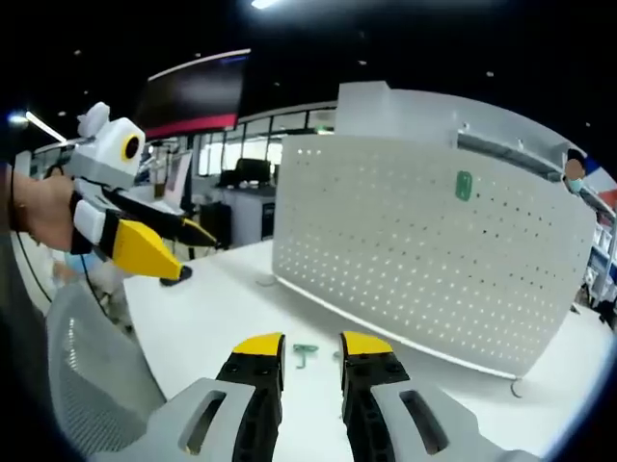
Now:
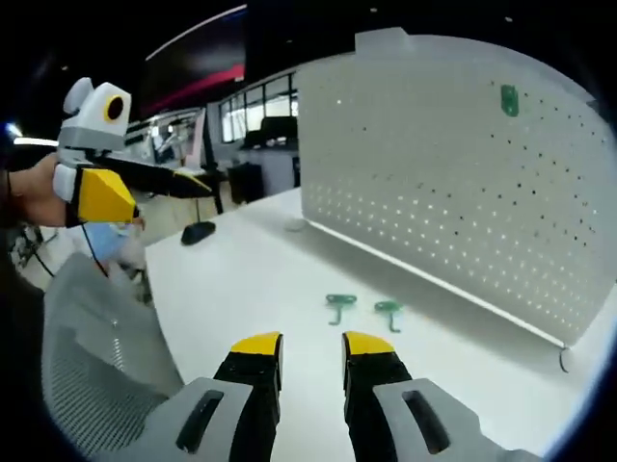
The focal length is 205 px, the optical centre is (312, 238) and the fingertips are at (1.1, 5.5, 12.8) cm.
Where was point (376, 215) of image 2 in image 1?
[339, 269]
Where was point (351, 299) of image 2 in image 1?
[313, 349]
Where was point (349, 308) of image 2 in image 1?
[311, 356]
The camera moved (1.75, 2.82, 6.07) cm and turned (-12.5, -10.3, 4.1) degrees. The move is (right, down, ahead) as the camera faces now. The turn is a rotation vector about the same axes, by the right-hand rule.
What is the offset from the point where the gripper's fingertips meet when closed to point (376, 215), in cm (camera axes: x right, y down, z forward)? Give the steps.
In image 1: (339, 269)
Lens distortion: too large to triangulate
Depth by eye ~ 35.3 cm
Right of the camera ~ 11.6 cm
Down from the camera ~ -4.1 cm
From the fingertips = (right, down, depth) - fingertips = (11.6, -4.1, 35.3) - (1.1, 5.5, 12.8) = (10.5, -9.6, 22.5) cm
Would closing now pinch that exact spot? no
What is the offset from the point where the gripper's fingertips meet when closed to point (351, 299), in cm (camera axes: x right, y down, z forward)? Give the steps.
In image 1: (313, 349)
Lens distortion: small
With the camera's turn undone = (313, 349) rotated by (12.5, 10.3, -4.1) degrees = (355, 296)
Parallax in x = 355 - 351 = 4 px, too small to triangulate
Depth by eye ~ 27.8 cm
Right of the camera ~ 5.6 cm
Down from the camera ~ 8.8 cm
From the fingertips = (right, down, depth) - fingertips = (5.6, 8.8, 27.8) - (1.1, 5.5, 12.8) = (4.5, 3.3, 15.0) cm
Would closing now pinch that exact spot? no
